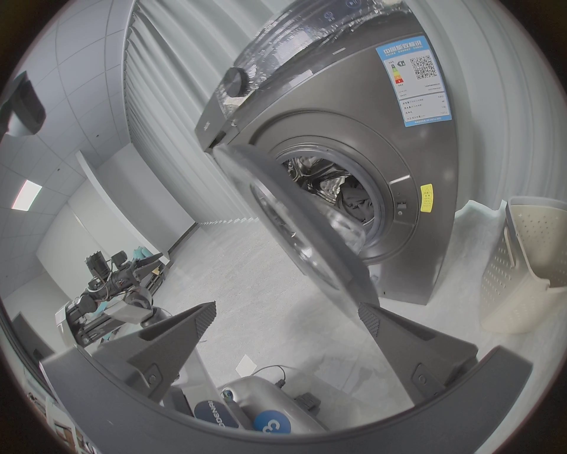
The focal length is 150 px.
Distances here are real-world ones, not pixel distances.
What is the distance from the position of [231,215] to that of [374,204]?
2.039 metres

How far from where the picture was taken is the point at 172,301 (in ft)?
4.747

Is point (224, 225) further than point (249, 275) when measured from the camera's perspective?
Yes

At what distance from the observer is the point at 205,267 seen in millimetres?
1610

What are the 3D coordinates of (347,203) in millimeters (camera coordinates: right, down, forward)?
(207, -75, 473)

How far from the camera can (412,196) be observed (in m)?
0.211

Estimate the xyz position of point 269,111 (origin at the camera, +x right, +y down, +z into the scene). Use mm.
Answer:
(-26, -212, 242)

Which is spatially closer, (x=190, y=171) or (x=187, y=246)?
(x=190, y=171)

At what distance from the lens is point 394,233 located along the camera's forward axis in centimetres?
28.8

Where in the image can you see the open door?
[296, 230]

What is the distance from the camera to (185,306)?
122.2 centimetres

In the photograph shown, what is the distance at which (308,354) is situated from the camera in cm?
49.9

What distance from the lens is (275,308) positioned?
0.759 m

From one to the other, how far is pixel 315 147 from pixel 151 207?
13.516 feet

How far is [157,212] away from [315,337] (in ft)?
13.279

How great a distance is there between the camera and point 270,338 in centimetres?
63.3

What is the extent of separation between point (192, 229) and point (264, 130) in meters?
3.945

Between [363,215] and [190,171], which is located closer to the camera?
[363,215]
